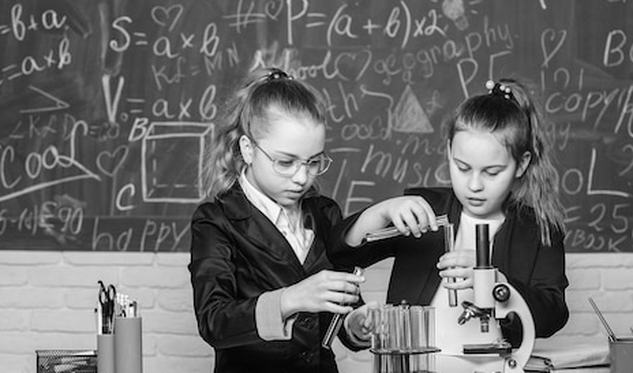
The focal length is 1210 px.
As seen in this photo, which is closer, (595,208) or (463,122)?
(463,122)

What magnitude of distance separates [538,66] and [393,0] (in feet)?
1.72

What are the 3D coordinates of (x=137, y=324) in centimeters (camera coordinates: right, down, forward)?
(-34, 26, 229)

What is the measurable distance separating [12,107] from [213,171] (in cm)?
164

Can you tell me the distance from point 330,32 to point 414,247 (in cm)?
152

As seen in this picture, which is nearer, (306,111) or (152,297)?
(306,111)

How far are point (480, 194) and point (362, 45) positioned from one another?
1590mm

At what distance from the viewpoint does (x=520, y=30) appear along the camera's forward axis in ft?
13.2

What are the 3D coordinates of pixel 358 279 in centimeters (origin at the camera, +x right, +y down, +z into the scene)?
(7, 17, 218)

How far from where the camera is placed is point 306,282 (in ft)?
7.23

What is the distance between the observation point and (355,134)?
4013 mm

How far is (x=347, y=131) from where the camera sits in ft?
13.2

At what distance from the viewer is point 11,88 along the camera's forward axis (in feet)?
13.5

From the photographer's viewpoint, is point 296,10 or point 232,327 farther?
point 296,10

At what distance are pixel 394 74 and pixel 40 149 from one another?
3.98 feet

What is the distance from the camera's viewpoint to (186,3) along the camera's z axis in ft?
13.3

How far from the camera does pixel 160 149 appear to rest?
4046mm

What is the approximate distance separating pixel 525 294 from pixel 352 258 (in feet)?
1.37

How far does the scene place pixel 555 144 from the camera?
13.1 ft

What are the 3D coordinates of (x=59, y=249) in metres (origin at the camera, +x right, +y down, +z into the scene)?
(-0.86, 0.21, 4.08)

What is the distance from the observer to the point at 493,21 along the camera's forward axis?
4.01 metres
